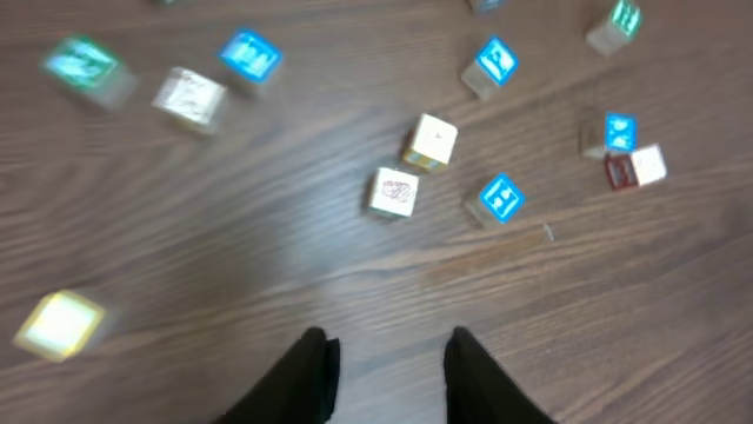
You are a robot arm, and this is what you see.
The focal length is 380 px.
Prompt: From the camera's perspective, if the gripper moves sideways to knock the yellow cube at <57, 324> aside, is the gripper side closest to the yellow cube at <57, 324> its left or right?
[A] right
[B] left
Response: [B]

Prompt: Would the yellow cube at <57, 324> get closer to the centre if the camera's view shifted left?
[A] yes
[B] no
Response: [A]

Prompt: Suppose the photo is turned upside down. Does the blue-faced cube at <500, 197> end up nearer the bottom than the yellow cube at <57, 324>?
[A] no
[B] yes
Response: [B]

